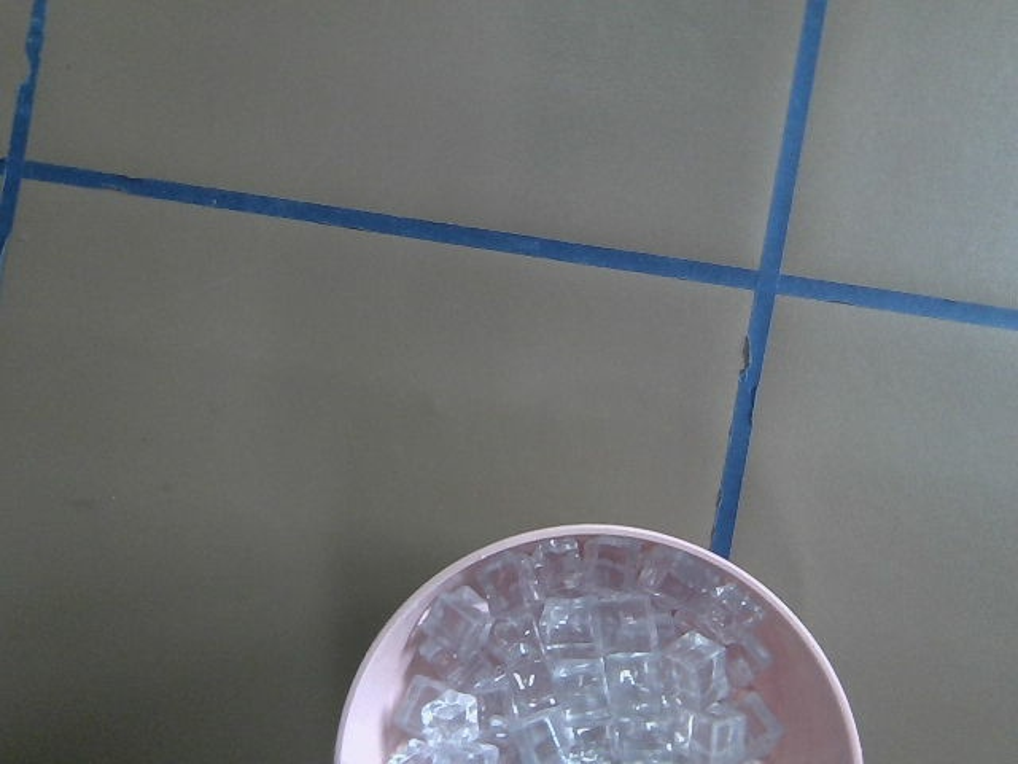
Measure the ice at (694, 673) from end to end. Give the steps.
Real size ≈ 3.2 cm
Edges: (690, 632), (698, 707)
Size in pixels = √((698 - 690)² + (707 - 632)²) = 75 px
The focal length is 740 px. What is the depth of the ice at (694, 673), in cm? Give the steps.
Depth = focal length × real size / size in pixels = 740 × 3.2 / 75 = 31.6 cm
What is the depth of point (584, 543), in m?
0.33
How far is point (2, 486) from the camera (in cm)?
40.0
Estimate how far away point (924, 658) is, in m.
0.37
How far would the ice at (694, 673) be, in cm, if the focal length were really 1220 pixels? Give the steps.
Depth = focal length × real size / size in pixels = 1220 × 3.2 / 75 = 52.1 cm
